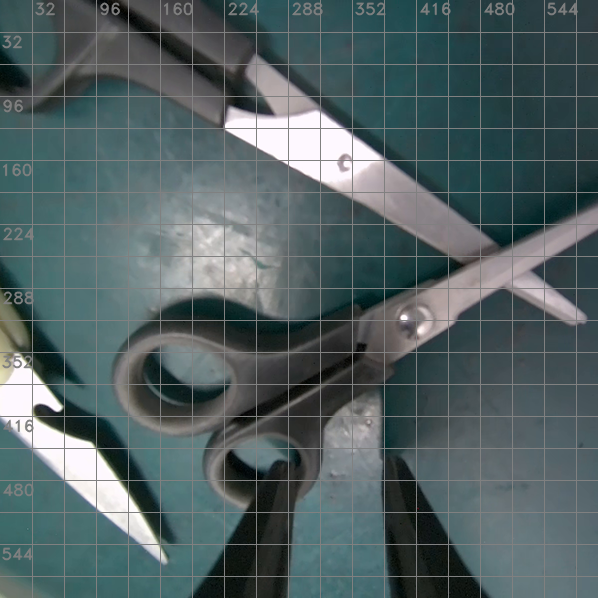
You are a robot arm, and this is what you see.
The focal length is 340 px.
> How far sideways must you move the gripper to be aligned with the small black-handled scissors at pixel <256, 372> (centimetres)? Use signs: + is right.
-2
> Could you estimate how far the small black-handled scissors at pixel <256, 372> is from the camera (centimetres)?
9
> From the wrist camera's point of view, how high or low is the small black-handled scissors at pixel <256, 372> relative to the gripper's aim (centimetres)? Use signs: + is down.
-3
